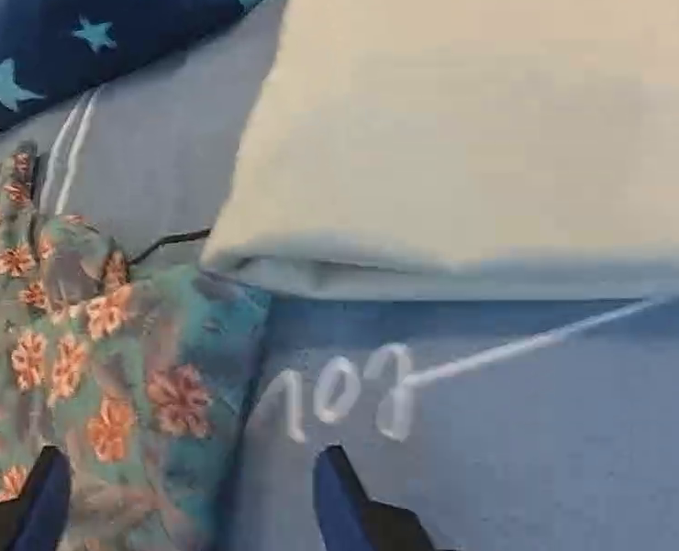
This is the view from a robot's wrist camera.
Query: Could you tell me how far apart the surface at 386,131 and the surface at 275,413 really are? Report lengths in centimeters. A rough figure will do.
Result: About 8 cm.
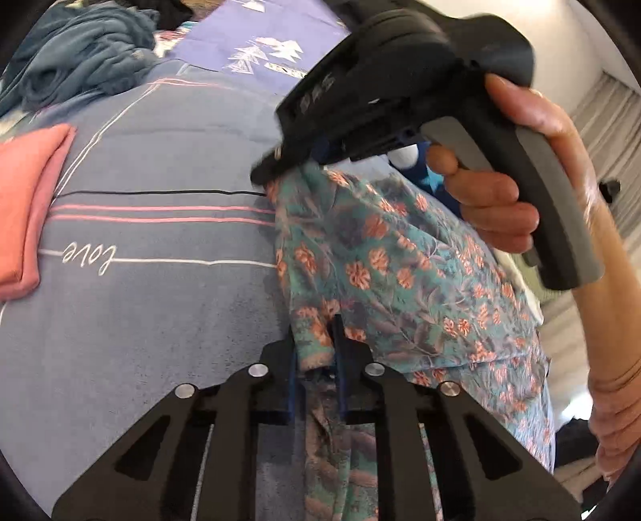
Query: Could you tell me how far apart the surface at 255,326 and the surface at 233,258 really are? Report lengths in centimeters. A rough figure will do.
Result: About 5 cm.
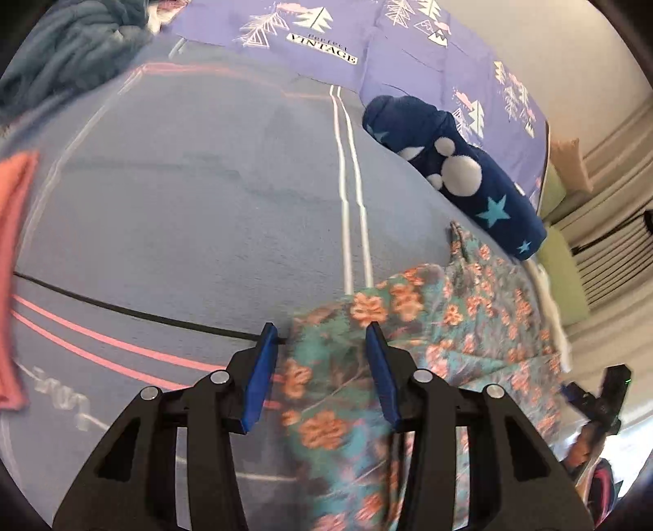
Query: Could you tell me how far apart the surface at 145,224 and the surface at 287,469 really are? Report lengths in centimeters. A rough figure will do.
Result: About 16 cm.
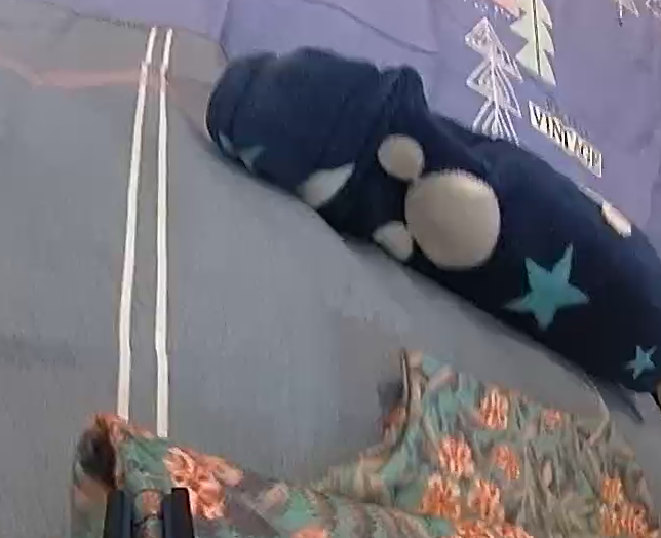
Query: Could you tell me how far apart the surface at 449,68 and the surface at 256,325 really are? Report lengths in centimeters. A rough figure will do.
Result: About 52 cm.
